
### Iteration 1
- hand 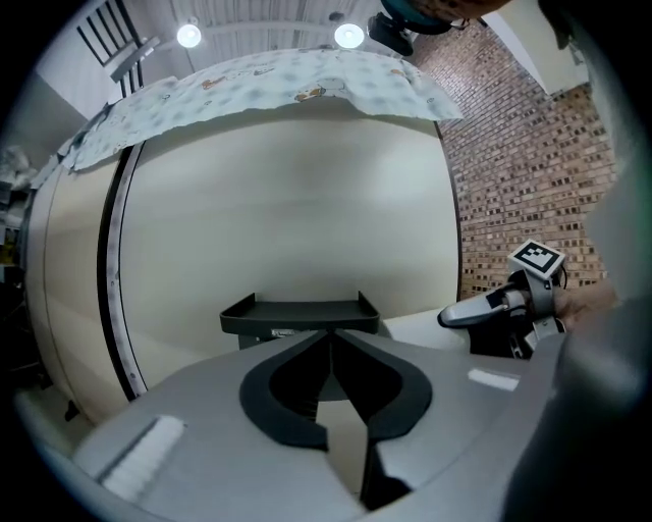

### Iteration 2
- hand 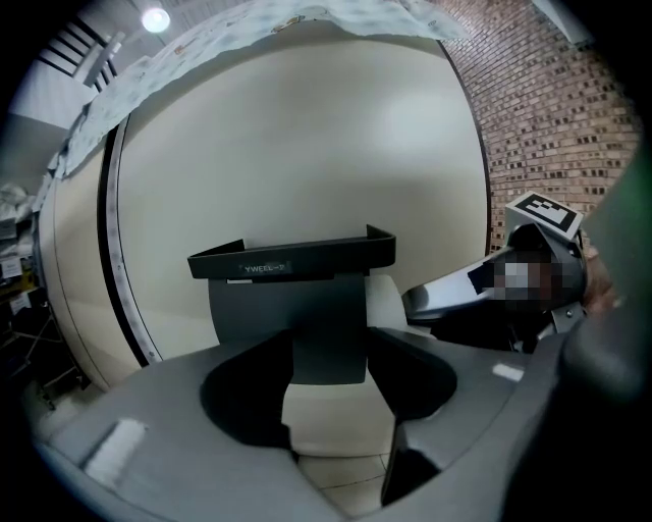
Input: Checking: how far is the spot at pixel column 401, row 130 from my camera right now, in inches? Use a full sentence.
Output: From where the picture was taken, the spot at pixel column 401, row 130 is about 6.5 in away.
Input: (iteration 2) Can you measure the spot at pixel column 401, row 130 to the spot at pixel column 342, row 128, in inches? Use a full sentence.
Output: Going straight from the spot at pixel column 401, row 130 to the spot at pixel column 342, row 128 covers 3.2 in.
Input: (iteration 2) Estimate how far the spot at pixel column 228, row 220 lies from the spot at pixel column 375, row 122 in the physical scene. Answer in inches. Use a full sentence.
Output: Measured point to point, the spot at pixel column 375, row 122 and the spot at pixel column 228, row 220 are 9.9 in apart.
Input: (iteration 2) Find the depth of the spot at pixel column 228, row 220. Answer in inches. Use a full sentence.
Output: The spot at pixel column 228, row 220 has a depth from the camera of 8.0 in.
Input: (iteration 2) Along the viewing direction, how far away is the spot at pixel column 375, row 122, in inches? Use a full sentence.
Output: The photo places the spot at pixel column 375, row 122 at a depth of 6.5 in.
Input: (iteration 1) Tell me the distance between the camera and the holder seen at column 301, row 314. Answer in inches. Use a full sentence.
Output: The z-distance from the camera to the holder seen at column 301, row 314 is 7.3 in.
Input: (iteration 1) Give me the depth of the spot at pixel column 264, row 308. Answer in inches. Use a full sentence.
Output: The spot at pixel column 264, row 308 appears at a camera distance of 8.3 in.
